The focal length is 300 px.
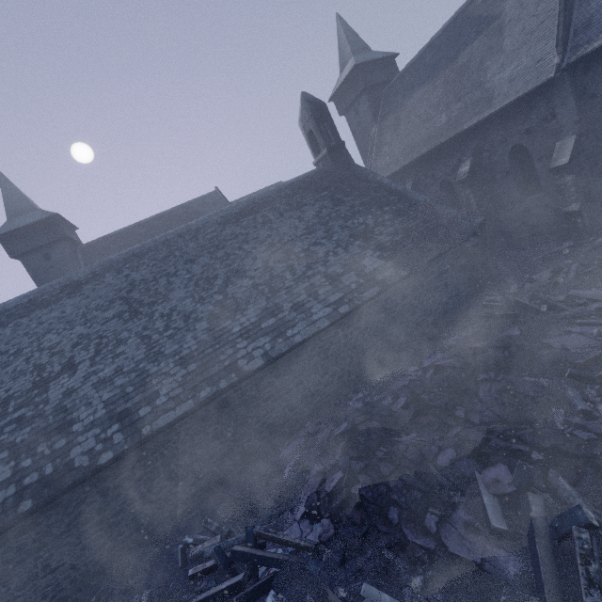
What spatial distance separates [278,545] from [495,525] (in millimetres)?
4581

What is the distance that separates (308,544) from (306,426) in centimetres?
423

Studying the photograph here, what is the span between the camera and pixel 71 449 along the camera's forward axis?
8625 millimetres

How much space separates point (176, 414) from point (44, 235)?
70.1 feet

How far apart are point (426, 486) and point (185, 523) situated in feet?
24.0

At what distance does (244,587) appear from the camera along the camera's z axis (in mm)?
5949

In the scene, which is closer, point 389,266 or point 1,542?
point 1,542

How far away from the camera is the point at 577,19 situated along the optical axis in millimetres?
11461

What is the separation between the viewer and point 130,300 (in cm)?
1225

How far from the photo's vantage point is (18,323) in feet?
39.9

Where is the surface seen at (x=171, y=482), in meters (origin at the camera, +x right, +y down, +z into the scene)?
(-3.90, 5.46, 9.08)

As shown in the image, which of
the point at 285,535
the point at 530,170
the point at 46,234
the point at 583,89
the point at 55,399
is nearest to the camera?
the point at 285,535

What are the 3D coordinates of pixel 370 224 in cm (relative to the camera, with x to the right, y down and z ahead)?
(321, -356, 1398)

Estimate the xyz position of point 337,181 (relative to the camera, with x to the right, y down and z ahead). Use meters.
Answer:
(1.99, -6.59, 16.53)

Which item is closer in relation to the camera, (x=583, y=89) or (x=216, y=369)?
(x=216, y=369)

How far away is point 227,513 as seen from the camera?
830 cm

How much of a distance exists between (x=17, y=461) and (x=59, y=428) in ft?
3.89

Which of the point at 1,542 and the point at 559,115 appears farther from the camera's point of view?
the point at 559,115

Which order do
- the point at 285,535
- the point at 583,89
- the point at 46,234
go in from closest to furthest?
the point at 285,535 < the point at 583,89 < the point at 46,234

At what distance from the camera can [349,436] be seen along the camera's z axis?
27.0 ft

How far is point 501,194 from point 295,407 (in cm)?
1502

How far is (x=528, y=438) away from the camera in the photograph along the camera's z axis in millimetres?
5625

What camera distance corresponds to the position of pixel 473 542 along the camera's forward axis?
4785 mm
